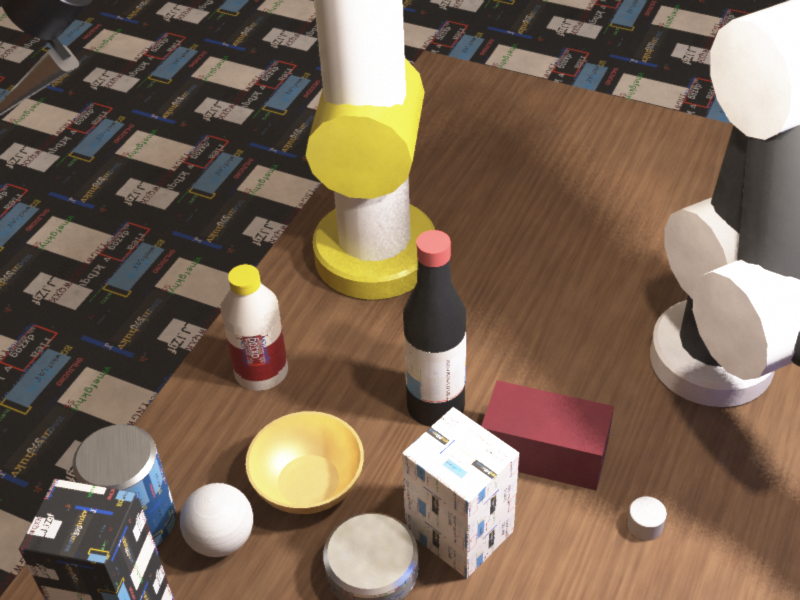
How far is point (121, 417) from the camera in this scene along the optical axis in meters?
2.210

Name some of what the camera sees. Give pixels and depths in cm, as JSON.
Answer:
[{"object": "bottle", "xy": [253, 330], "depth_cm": 113.4}, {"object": "box", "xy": [460, 491], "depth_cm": 95.6}]

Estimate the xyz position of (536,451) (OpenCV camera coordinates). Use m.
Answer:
(0.130, 0.144, 1.086)

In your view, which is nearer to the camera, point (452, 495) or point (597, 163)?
point (452, 495)

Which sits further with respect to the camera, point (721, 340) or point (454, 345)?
point (454, 345)

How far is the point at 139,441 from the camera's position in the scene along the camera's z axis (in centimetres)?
102.2

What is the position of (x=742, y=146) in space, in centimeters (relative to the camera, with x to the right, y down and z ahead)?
(29.0, -13.0, 96.8)

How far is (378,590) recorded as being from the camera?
997 mm

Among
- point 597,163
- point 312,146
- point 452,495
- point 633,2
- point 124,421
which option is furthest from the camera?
point 633,2

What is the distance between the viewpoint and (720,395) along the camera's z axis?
45.20 inches

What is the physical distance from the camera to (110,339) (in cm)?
235.2

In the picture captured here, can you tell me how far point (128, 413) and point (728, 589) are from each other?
144.9 centimetres

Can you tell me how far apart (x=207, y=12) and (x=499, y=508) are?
2.478 meters

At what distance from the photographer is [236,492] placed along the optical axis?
3.432 ft

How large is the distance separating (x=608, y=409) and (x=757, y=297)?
22.7 centimetres

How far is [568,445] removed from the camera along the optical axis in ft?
3.506

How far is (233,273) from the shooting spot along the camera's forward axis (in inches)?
44.09

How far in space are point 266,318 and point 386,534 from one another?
24.9cm
